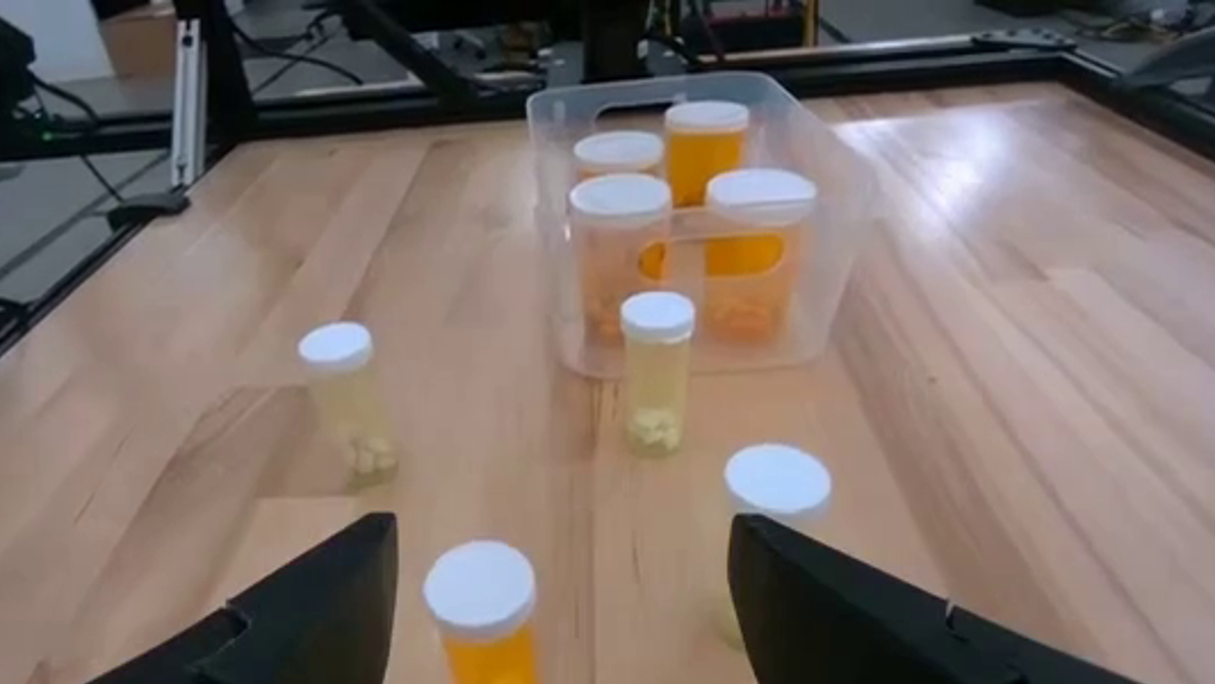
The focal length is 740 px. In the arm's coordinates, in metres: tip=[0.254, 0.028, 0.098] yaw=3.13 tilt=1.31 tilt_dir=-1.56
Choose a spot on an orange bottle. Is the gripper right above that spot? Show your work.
Orange bottle: pixel (482, 646)
Where the gripper would land: below the image
Error right in the image ~ -0.020 m
Error up in the image ~ 0.023 m
Image right, in the arm's axes = (cos(yaw), sin(yaw)) = (cos(3.13), sin(3.13)) = (-1.000, 0.012)
Image up, in the arm's axes = (-sin(yaw), cos(yaw)) = (-0.012, -1.000)
Move = error right * image right + error up * image up = -0.020 * (-1.000, 0.012) + 0.023 * (-0.012, -1.000) = (0.020, -0.023) m
Target = tip + move = (0.254, 0.028) + (0.020, -0.023) = (0.274, 0.005) m
Distance to move = sqrt(0.020**2 + (-0.023)**2) = 0.030 m
Lined up (within 0.02 m)? 0.030 >= 0.02, so no
